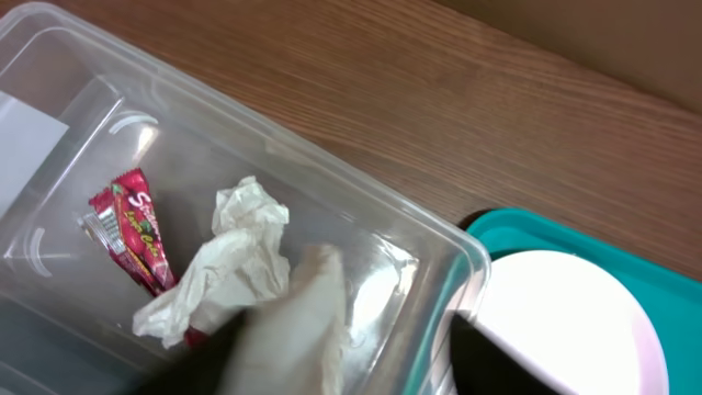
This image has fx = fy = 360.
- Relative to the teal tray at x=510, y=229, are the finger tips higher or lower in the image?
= lower
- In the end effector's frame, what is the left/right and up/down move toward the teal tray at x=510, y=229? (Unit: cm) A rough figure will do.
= 14 to the right, 9 down
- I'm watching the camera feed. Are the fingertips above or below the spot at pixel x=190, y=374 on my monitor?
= above
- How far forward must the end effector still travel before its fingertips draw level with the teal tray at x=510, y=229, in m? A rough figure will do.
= 0.20
